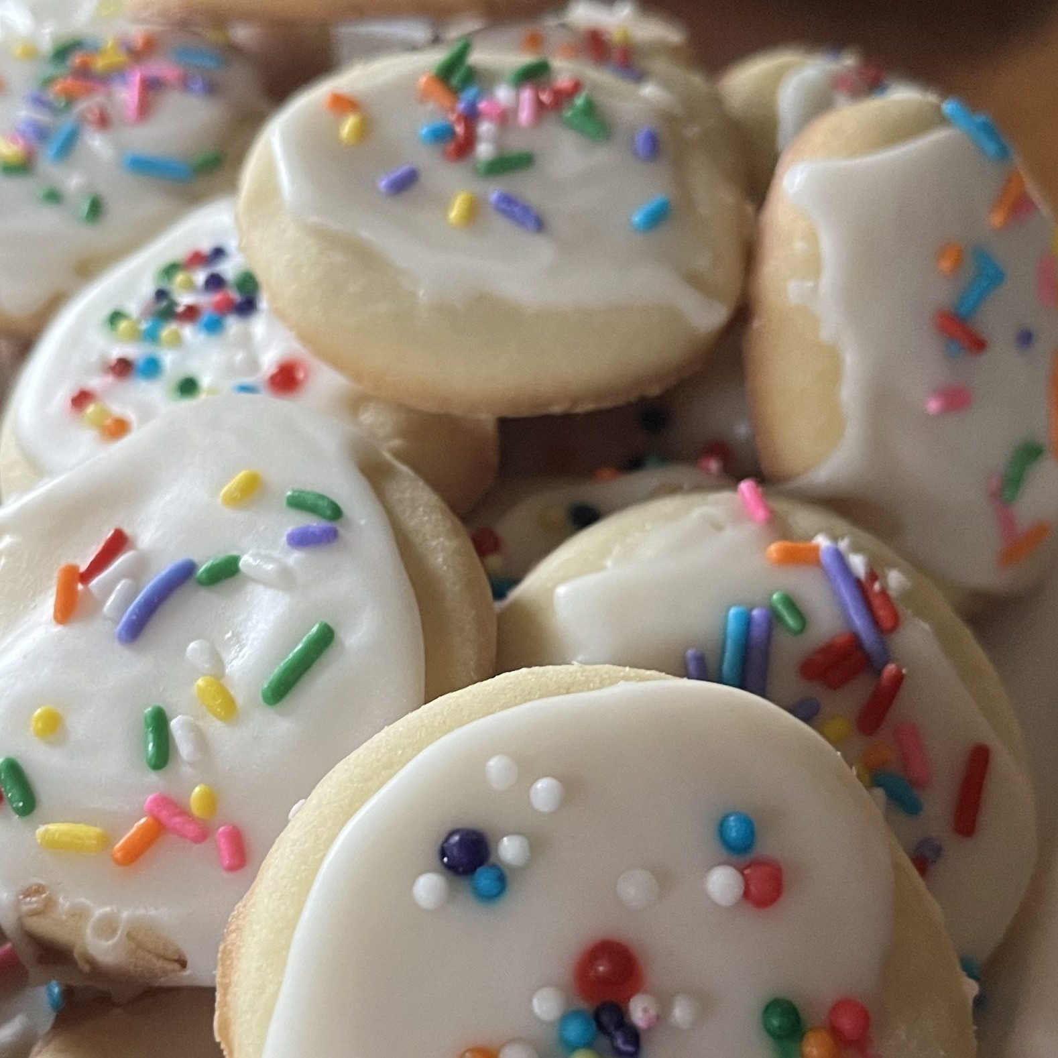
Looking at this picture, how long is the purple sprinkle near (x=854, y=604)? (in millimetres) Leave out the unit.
13
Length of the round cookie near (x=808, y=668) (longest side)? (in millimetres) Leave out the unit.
49
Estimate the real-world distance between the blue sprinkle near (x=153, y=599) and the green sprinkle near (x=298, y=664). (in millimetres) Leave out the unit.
16
